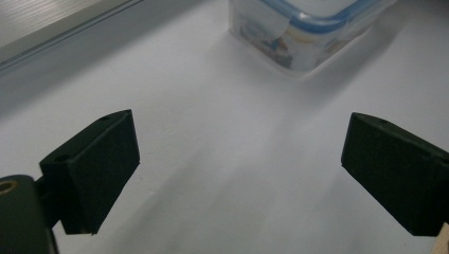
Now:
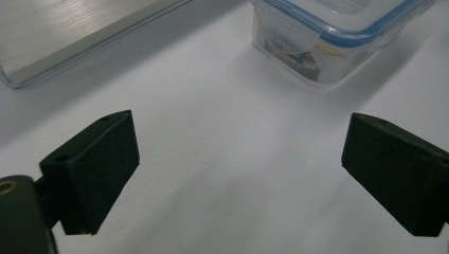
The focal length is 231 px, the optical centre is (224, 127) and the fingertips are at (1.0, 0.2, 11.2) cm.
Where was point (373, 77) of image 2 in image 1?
[349, 65]
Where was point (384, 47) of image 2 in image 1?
[358, 35]
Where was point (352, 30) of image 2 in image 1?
[322, 16]
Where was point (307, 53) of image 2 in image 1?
[279, 40]
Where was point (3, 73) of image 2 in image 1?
out of view
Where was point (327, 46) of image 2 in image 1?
[298, 32]
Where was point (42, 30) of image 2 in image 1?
out of view
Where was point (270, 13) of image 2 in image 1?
out of view
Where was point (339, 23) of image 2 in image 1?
[310, 9]
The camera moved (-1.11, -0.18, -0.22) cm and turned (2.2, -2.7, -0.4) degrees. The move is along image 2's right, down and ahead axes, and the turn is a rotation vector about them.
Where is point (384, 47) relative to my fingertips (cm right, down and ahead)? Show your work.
In image 1: (358, 35)
Lens distortion: small, but the shift is too small to rely on once the turn is undone
Depth by eye ≈ 19.2 cm
Right of the camera ≈ 13.5 cm
Down from the camera ≈ -6.8 cm
From the fingertips = (right, down, depth) - fingertips = (13.5, -6.8, 19.2) - (1.0, 0.2, 11.2) = (12.5, -7.0, 8.0) cm
If I closed now, would that point be between the fingertips? no
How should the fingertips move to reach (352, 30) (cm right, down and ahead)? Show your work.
In image 1: (322, 16)
Lens distortion: small
With the camera's turn undone = (322, 16) rotated by (-2.2, 2.7, 0.4) degrees = (334, 25)
Parallax in x = 334 - 352 = -18 px
Pixels from centre = 334 - 224 = 110 px
Depth = (focal length · move right - pixels from centre · move ahead) / parallax = (231 · (-1.11) - 110 · (-0.22)) / (-18) = (-256.41 - (-24.2)) / (-18) = -232.21 / (-18) = 12.9 cm
Right of the camera = (x - centre x) · depth / focal length = (352 - 224) · 12.9 / 231 = 7.1 cm
Down from the camera = (y - centre y) · depth / focal length = (30 - 127) · 12.9 / 231 = -5.4 cm
From the fingertips = (right, down, depth) - fingertips = (7.1, -5.4, 12.9) - (1.0, 0.2, 11.2) = (6.1, -5.6, 1.7) cm
If I closed now, would that point be between the fingertips? no
